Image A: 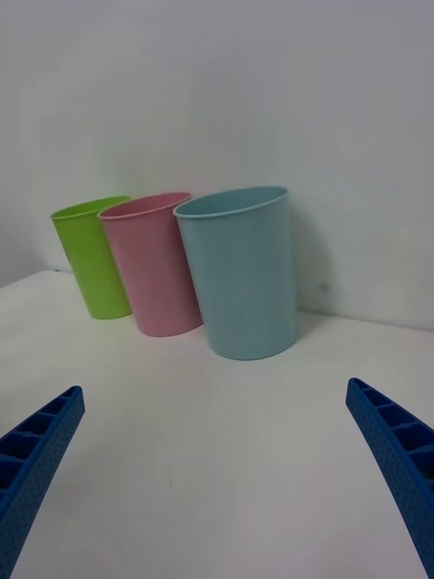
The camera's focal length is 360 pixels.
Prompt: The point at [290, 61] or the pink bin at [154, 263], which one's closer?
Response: The point at [290, 61]

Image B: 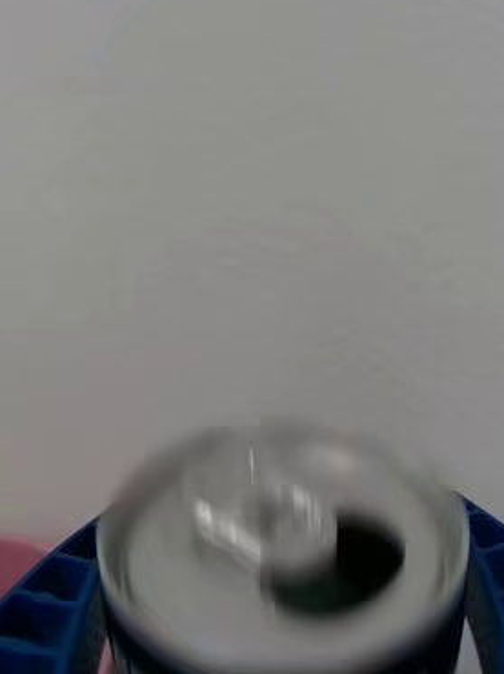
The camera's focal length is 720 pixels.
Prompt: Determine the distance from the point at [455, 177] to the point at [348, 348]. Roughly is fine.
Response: Around 6 centimeters

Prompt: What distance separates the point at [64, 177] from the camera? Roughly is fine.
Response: Around 27 centimeters

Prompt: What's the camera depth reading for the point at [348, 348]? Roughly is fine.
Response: Around 22 centimeters

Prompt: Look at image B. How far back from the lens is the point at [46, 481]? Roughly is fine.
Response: Around 34 centimeters

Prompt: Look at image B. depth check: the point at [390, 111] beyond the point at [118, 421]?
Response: No

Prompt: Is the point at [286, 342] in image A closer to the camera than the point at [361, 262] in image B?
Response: No

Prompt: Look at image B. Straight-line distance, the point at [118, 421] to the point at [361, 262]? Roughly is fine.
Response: Around 13 centimeters

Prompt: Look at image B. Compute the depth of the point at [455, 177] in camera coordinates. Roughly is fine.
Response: Around 19 centimeters

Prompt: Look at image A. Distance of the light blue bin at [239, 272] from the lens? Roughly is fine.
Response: Around 46 centimeters

